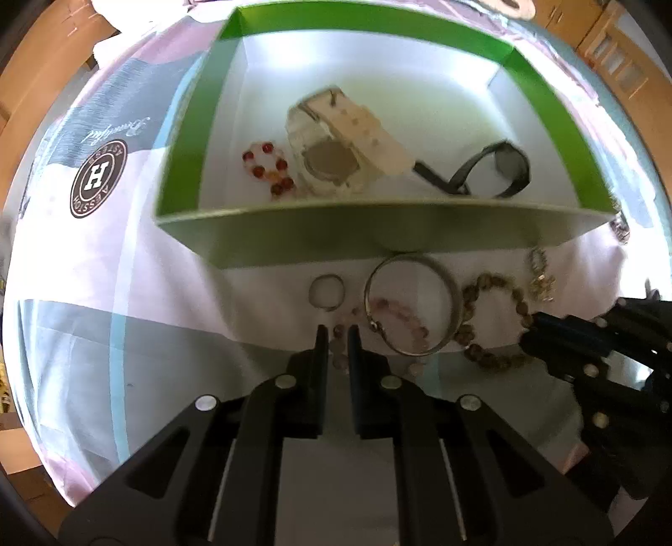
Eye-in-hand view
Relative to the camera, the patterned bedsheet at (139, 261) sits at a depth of 5.4 inches.
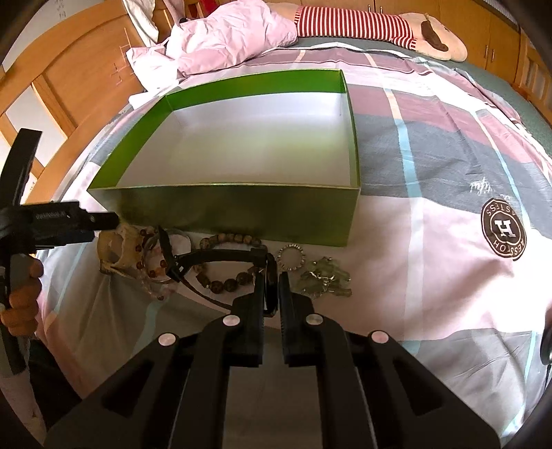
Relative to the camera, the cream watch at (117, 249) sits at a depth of 8.1 inches.
